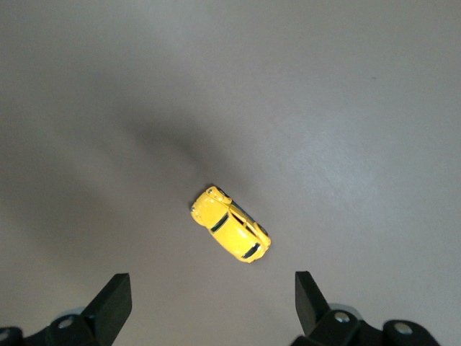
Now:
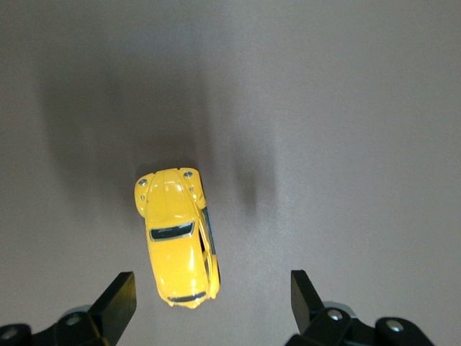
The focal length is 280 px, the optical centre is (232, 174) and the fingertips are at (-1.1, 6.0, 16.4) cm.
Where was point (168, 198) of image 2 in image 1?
[209, 209]
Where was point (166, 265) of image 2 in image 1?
[230, 241]
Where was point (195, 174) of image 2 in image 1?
[214, 188]
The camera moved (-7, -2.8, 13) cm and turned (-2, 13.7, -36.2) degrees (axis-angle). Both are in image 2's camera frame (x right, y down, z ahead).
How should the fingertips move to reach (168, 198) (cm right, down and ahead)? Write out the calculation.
Match in image 1: (209, 209)
Lens distortion: small
Corrected for the turn = (209, 209) rotated by (2, -13.7, 36.2) degrees = (129, 159)
Disparity in x = 129 - 168 = -39 px
Pixels from centre = 129 - 232 = -103 px
Depth = (focal length × move right - pixels from centre × move ahead) / disparity = (280 × (-7) - (-103) × 13) / (-39) = (-1960 - (-1339)) / (-39) = -621 / (-39) = 15.9 cm
Right of the camera = (x - centre x) × depth / focal length = (168 - 232) × 15.9 / 280 = -3.6 cm
Down from the camera = (y - centre y) × depth / focal length = (198 - 174) × 15.9 / 280 = 1.4 cm
From the fingertips = (right, down, depth) - fingertips = (-3.6, 1.4, 15.9) - (-1.1, 6.0, 16.4) = (-2.5, -4.6, -0.5) cm
Between the fingers? no
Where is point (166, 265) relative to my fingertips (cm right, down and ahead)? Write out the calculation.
Match in image 1: (230, 241)
Lens distortion: small
Corrected for the turn = (230, 241) rotated by (2, -13.7, 36.2) degrees = (128, 198)
Disparity in y = 198 - 265 = -67 px
Pixels from centre = 198 - 174 = 24 px
Depth = (focal length × move down - pixels from centre × move ahead) / disparity = (280 × (-2.8) - 24 × 13) / (-67) = (-784 - 312) / (-67) = -1096 / (-67) = 16.4 cm
Right of the camera = (x - centre x) × depth / focal length = (166 - 232) × 16.4 / 280 = -3.9 cm
Down from the camera = (y - centre y) × depth / focal length = (265 - 174) × 16.4 / 280 = 5.3 cm
From the fingertips = (right, down, depth) - fingertips = (-3.9, 5.3, 16.4) - (-1.1, 6.0, 16.4) = (-2.8, -0.7, 0.0) cm
Between the fingers? maybe
